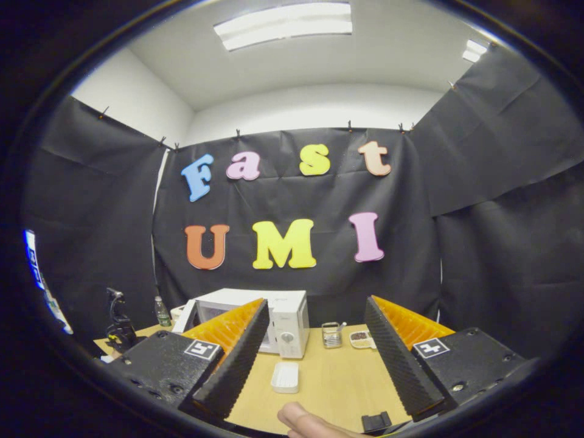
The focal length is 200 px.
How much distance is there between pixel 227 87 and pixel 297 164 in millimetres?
1807

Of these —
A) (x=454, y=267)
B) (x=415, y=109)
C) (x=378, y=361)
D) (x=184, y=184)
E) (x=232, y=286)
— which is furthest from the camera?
(x=415, y=109)

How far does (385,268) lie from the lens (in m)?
0.944

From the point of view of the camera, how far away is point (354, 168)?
111.8 centimetres

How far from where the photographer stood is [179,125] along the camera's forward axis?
1.836m

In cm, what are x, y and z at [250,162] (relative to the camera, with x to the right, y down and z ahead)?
(-27.5, -41.9, 121.7)

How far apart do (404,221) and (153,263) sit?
1.653 m

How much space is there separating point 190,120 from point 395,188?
2.566 meters

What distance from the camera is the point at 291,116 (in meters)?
1.684

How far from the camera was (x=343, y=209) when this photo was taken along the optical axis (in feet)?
3.507

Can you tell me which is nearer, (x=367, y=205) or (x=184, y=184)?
(x=367, y=205)

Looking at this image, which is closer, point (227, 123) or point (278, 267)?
point (278, 267)

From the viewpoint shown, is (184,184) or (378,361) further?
(184,184)

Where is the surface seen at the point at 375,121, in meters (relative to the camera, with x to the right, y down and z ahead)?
(0.614, -0.850, 1.216)

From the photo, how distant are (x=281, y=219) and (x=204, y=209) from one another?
52.1 centimetres

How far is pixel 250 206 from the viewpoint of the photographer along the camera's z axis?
3.772 feet

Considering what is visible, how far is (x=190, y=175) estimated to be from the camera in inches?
49.27

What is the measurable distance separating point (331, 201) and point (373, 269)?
19.65 inches

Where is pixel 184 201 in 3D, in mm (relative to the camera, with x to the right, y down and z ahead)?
(-765, -145, 1219)

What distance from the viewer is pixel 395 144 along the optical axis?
1.112 metres

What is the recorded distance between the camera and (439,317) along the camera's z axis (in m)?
0.735

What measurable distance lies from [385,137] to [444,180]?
1.863 feet

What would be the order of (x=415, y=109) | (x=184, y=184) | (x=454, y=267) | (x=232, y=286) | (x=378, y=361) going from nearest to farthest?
(x=378, y=361) → (x=454, y=267) → (x=232, y=286) → (x=184, y=184) → (x=415, y=109)
